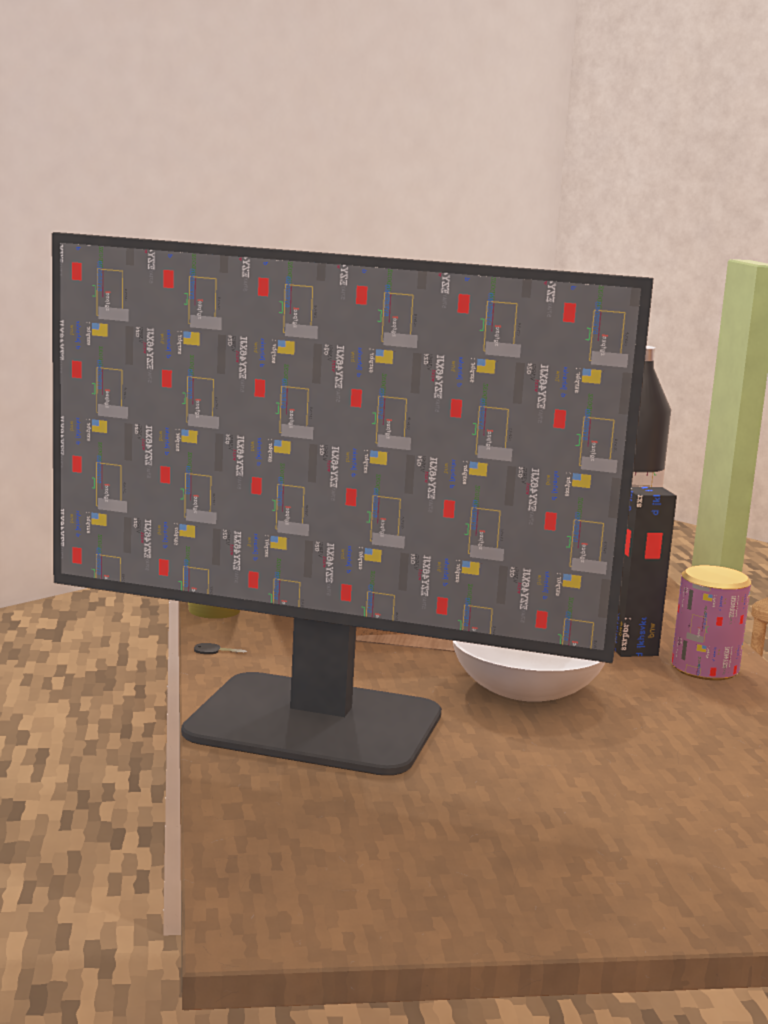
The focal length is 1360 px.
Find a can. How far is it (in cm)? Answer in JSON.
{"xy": [710, 622], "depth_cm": 145.1}
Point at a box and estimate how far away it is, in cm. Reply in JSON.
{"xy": [645, 571], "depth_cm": 150.4}
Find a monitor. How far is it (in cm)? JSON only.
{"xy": [345, 462], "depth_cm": 122.2}
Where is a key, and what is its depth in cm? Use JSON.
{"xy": [214, 649], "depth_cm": 146.8}
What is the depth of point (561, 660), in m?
1.455
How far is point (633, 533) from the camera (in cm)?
148.9
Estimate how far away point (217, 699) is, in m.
1.317
